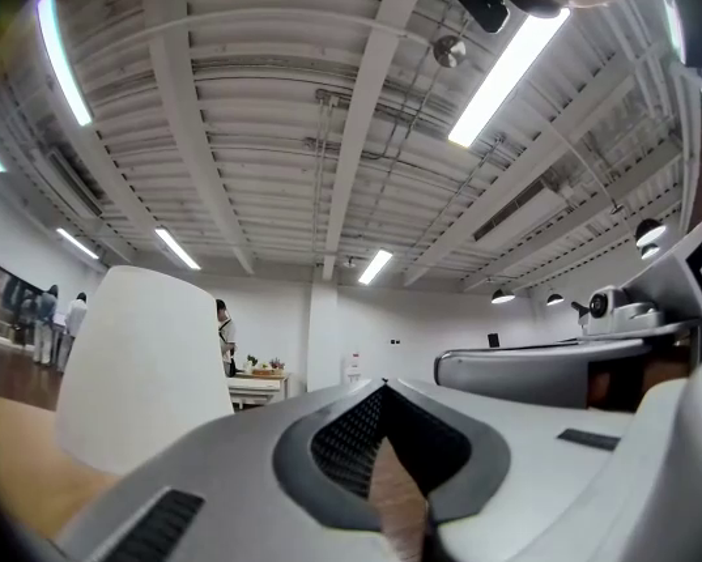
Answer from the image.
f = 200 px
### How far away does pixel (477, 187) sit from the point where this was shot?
2.05 metres

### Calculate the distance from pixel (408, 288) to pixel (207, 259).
4.45 metres

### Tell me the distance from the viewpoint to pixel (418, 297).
4.41 metres

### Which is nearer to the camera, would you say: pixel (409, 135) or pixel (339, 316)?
pixel (409, 135)

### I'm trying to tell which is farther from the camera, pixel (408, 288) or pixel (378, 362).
pixel (408, 288)

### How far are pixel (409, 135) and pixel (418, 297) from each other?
3.51 metres

